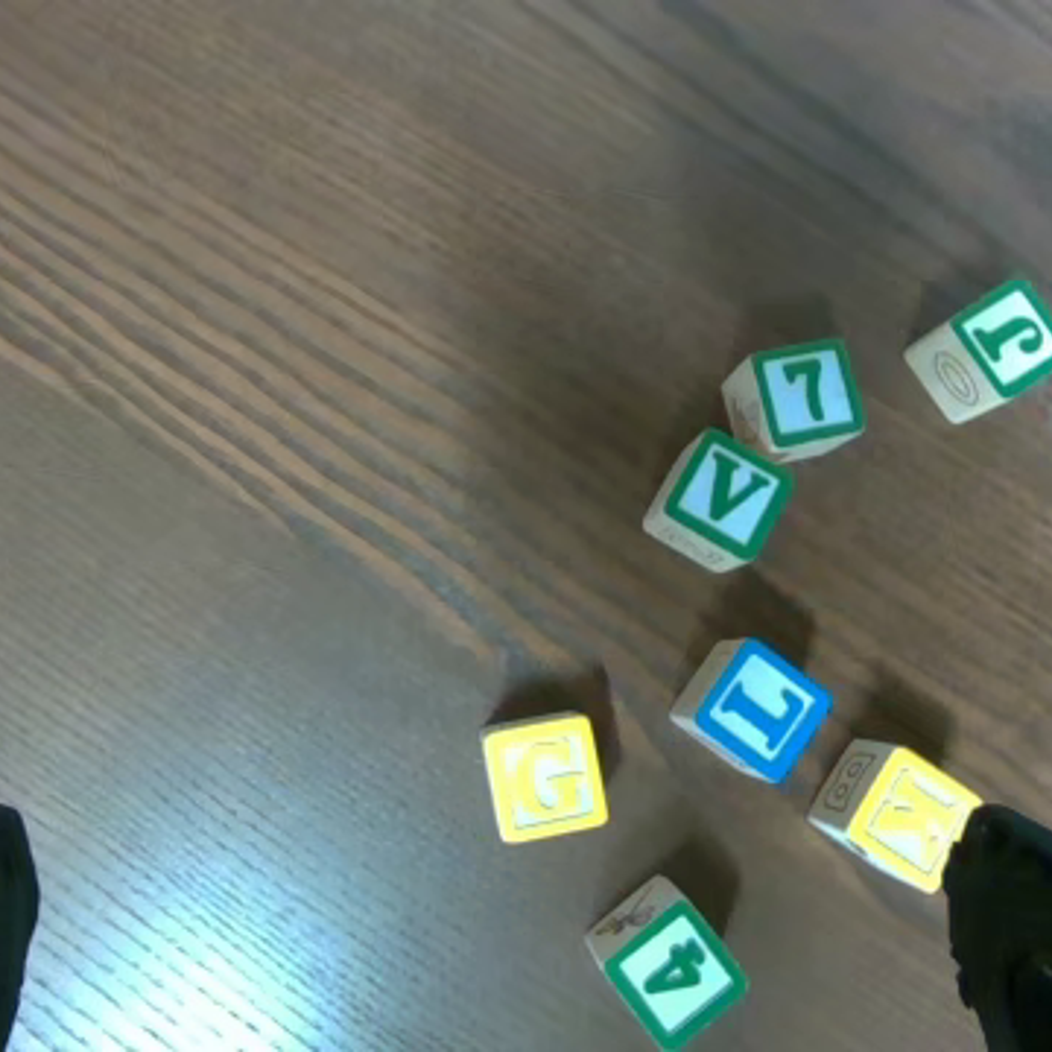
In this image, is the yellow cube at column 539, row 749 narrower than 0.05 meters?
Yes.
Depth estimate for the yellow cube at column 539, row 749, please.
Roughly 0.263 meters from the viewpoint.
